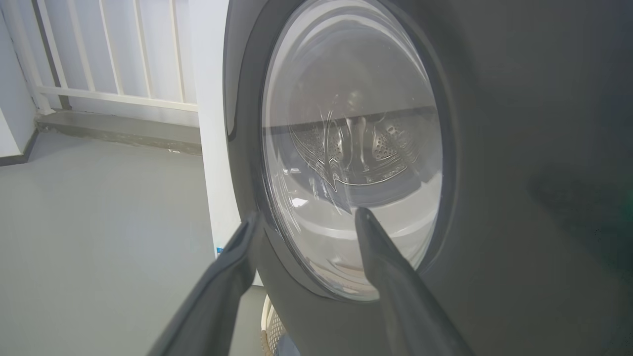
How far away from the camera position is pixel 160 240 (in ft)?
2.385

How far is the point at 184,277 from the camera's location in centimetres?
62.2

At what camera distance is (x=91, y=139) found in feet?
4.043

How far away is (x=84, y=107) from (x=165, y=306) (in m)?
1.208

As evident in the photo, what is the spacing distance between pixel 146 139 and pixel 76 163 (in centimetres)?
30.2

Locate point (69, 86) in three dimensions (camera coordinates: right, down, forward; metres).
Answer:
(-1.149, -0.397, 1.075)

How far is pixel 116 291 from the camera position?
0.565m

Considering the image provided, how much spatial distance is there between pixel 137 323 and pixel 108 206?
0.503m

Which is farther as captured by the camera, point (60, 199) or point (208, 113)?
point (60, 199)

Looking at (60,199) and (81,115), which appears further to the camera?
(81,115)

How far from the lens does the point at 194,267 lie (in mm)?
655

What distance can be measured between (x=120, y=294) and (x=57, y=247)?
0.291m

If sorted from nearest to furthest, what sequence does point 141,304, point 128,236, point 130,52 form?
1. point 141,304
2. point 128,236
3. point 130,52

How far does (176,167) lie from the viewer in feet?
3.611

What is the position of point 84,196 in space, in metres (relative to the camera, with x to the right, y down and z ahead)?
(-0.838, 0.091, 0.849)

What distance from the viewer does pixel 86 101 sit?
3.792 ft

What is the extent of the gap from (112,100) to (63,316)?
982 millimetres

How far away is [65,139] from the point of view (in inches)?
47.38

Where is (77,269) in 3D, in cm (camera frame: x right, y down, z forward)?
(-62.0, 25.6, 60.0)

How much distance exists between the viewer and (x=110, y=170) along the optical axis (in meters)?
1.011

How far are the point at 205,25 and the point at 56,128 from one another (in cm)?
140.5

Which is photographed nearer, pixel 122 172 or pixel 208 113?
pixel 208 113

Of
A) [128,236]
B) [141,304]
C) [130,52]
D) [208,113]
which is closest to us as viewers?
[208,113]
